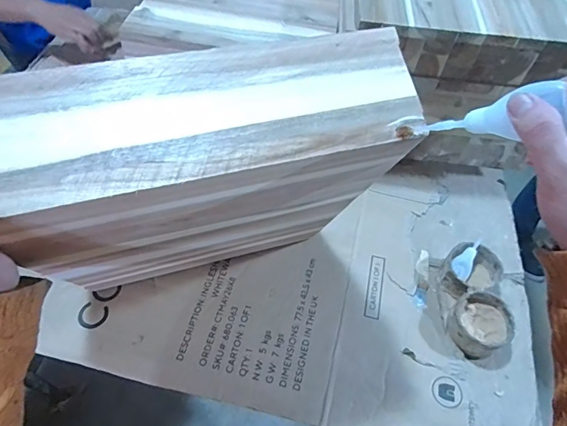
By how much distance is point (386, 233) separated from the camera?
0.71 metres

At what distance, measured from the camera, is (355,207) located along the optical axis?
29.04 inches

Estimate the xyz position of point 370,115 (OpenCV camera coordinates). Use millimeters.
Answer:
(67, -75, 322)

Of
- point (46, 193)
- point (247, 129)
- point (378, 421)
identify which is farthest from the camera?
point (378, 421)

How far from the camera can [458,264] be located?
649mm

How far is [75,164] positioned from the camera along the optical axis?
0.27 meters

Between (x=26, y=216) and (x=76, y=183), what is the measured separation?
0.119ft

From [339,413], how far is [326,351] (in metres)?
0.08

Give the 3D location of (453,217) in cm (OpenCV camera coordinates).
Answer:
(30.6, 0.8, 74.8)

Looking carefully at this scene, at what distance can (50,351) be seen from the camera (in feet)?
1.86

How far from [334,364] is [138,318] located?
290 mm

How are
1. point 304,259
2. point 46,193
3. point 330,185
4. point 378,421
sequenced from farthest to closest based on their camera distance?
point 304,259
point 378,421
point 330,185
point 46,193

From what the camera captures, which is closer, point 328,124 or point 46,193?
point 46,193

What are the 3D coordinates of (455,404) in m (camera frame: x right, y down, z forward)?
(0.230, 0.256, 0.558)

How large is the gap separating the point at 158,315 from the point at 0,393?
29.0 cm

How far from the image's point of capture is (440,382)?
0.57 m

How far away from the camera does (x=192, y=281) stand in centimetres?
65.0

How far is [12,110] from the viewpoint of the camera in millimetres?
277

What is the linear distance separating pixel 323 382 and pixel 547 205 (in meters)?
0.41

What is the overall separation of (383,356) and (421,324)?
0.08 m

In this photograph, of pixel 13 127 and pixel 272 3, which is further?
pixel 272 3

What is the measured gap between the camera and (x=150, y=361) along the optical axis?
57.4cm

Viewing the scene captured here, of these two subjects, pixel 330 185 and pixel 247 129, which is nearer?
pixel 247 129
